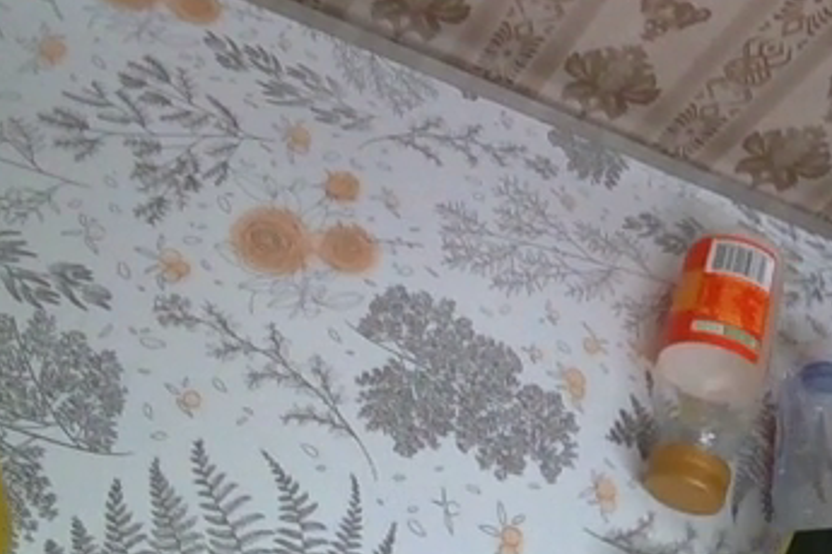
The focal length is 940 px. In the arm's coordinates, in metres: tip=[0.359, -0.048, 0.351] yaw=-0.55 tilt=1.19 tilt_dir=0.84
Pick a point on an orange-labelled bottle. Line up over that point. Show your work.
Orange-labelled bottle: pixel (717, 336)
Where the gripper would land: below the image
Error right in the image ≈ 0.271 m
Error up in the image ≈ 0.211 m
Image right, in the arm's axes = (cos(yaw), sin(yaw)) = (cos(-0.55), sin(-0.55)) = (0.853, -0.523)
Image up, in the arm's axes = (-sin(yaw), cos(yaw)) = (0.523, 0.853)
Move = error right × image right + error up × image up = 0.271 × (0.853, -0.523) + 0.211 × (0.523, 0.853) = (0.342, 0.038) m
New position = tip + move = (0.359, -0.048) + (0.342, 0.038) = (0.701, -0.010) m
Length of the move = √(0.342² + 0.038²) = 0.344 m
Already lined up (within 0.02 m)? 0.344 ≥ 0.02, so no
